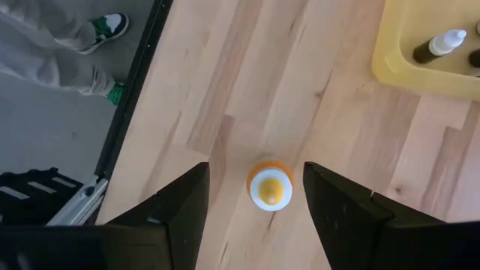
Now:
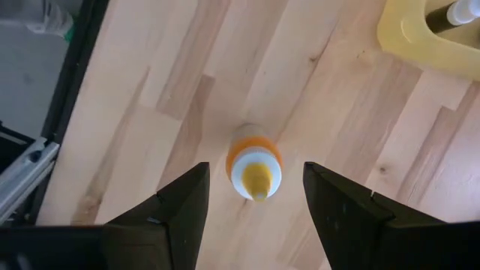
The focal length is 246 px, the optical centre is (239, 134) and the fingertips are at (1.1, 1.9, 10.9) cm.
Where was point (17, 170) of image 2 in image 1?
[75, 203]
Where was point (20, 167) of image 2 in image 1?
[77, 201]
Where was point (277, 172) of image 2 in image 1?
[288, 188]
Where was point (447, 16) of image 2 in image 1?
[429, 49]
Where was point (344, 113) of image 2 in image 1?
[352, 139]
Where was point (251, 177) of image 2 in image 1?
[265, 189]
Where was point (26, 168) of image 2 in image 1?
[82, 201]
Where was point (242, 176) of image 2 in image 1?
[259, 192]
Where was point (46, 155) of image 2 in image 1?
[98, 190]
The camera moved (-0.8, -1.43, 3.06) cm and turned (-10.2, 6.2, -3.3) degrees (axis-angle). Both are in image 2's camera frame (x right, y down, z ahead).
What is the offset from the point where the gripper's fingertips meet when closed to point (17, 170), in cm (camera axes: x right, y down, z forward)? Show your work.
Same point in image 1: (75, 203)
Lens distortion: small
Corrected for the turn = (75, 203) rotated by (10.2, -6.2, 3.3) degrees = (37, 151)
Disparity in x = 37 - 17 = 20 px
Pixels from centre = 37 - 239 = -202 px
Depth = (focal length * move right - pixels from centre * move ahead) / disparity = (246 * (-0.8) - (-202) * 3.06) / 20 = (-196.8 - (-618.12)) / 20 = 421.32 / 20 = 21.1 cm
Right of the camera: about -19.3 cm
Down from the camera: about 3.1 cm
From the fingertips = (right, down, depth) - fingertips = (-19.3, 3.1, 21.1) - (1.1, 1.9, 10.9) = (-20.4, 1.2, 10.2) cm
Between the fingers? no
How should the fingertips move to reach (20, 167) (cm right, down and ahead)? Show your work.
Same point in image 1: (77, 201)
Lens distortion: small
Corrected for the turn = (77, 201) rotated by (10.2, -6.2, 3.3) degrees = (39, 149)
Disparity in x = 39 - 20 = 19 px
Pixels from centre = 39 - 239 = -200 px
Depth = (focal length * move right - pixels from centre * move ahead) / disparity = (246 * (-0.8) - (-200) * 3.06) / 19 = (-196.8 - (-612)) / 19 = 415.2 / 19 = 21.9 cm
Right of the camera: about -19.8 cm
Down from the camera: about 3.0 cm
From the fingertips = (right, down, depth) - fingertips = (-19.8, 3.0, 21.9) - (1.1, 1.9, 10.9) = (-20.9, 1.1, 11.0) cm
Between the fingers? no
